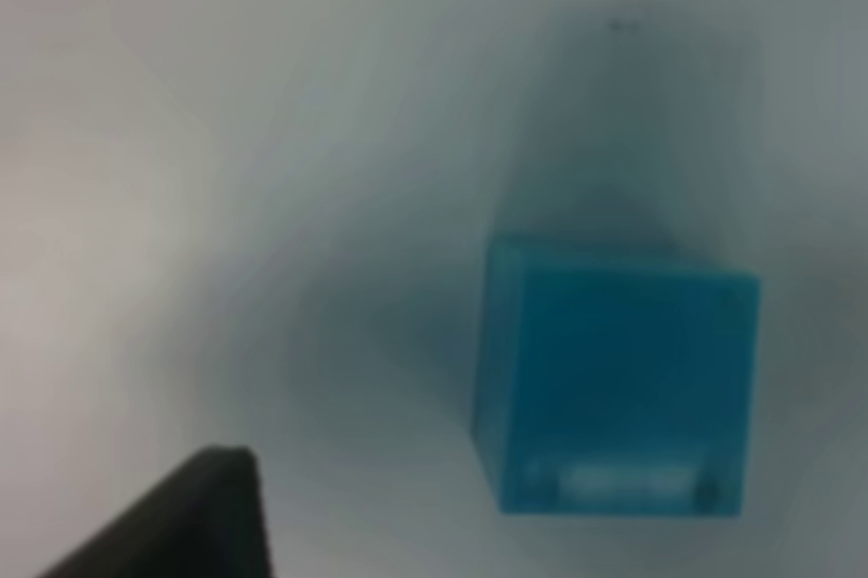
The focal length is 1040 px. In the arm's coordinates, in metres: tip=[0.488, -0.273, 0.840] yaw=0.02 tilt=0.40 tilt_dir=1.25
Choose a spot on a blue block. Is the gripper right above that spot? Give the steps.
Blue block: at (614, 371)
Spot straight below the gripper: (526, 420)
Offset right in the image ≈ 0.014 m
Offset up in the image ≈ 0.007 m
Image right, in the arm's axes = (cos(yaw), sin(yaw)) = (cos(0.02), sin(0.02)) = (1.000, 0.020)
Image up, in the arm's axes = (-sin(yaw), cos(yaw)) = (-0.020, 1.000)
Move = offset right · image right + offset up · image up = 0.014 · (1.000, 0.020) + 0.007 · (-0.020, 1.000) = (0.014, 0.007) m
New position = tip + move = (0.488, -0.273) + (0.014, 0.007) = (0.502, -0.266) m
Length of the move = √(0.014² + 0.007²) = 0.016 m
Lined up (within 0.02 m)? 0.016 < 0.02, so yes
